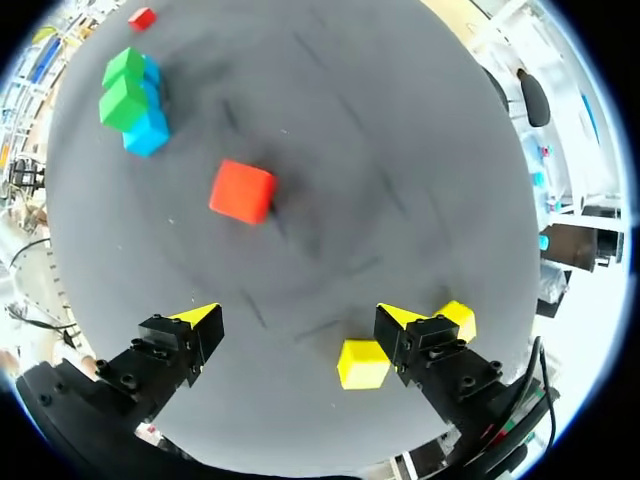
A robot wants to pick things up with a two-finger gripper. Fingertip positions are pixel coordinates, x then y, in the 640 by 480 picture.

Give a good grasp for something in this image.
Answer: [[238, 230], [263, 157]]

